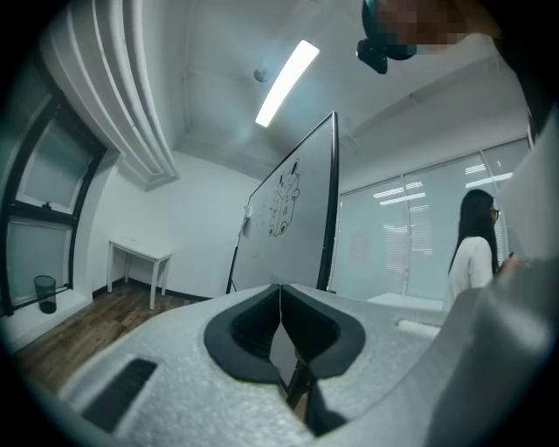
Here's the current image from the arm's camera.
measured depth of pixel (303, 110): 1.88 meters
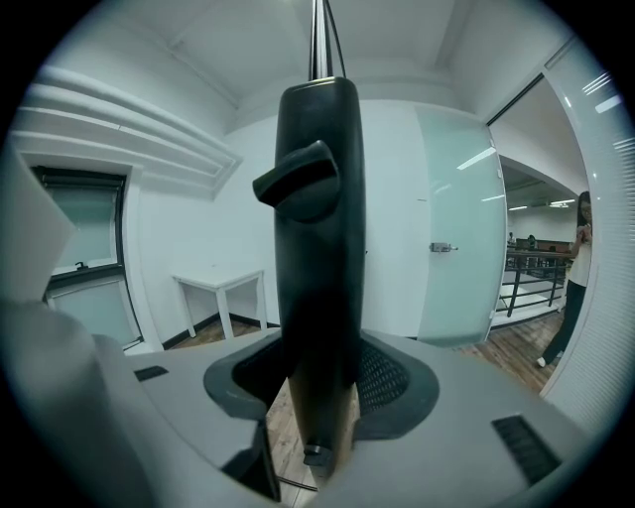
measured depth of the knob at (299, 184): 0.06 meters
